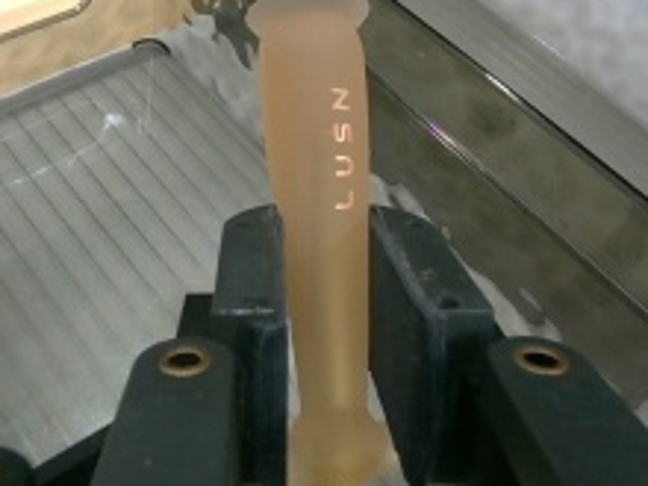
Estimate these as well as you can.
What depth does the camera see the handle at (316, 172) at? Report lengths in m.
0.086 m
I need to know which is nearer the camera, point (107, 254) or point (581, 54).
Point (107, 254)
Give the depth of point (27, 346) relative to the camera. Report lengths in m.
0.208 m
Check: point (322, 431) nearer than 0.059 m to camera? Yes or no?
No
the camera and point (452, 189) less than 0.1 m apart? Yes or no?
No
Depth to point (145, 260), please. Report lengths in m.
0.236 m
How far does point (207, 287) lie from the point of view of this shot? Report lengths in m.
0.236 m
